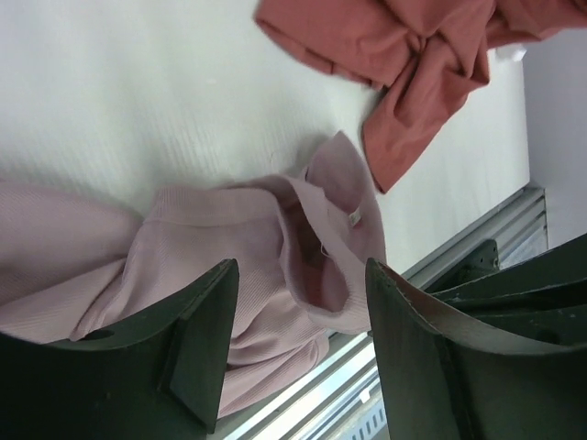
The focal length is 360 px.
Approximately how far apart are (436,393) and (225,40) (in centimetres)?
26.6

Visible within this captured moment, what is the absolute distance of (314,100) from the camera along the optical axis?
31.5cm

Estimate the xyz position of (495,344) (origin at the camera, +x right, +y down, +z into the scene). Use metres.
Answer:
(0.035, 0.022, 0.063)

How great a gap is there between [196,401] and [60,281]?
15.6 centimetres

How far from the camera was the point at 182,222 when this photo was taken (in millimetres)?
235

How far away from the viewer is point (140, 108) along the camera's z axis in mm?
230

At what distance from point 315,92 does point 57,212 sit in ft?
0.72

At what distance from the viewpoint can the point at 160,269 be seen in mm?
225

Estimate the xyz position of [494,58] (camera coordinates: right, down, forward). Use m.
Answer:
(0.282, -0.233, 0.508)

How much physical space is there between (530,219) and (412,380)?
66.1cm

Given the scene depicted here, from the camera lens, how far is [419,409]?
7.9cm

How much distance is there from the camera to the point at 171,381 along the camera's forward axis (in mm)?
74

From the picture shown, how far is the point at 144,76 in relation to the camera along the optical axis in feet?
0.75

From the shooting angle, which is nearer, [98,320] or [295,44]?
[98,320]

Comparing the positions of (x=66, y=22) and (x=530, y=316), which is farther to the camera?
(x=66, y=22)

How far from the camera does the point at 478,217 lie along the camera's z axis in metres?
0.52

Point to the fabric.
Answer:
[229,247]

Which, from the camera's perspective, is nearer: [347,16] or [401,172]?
[347,16]
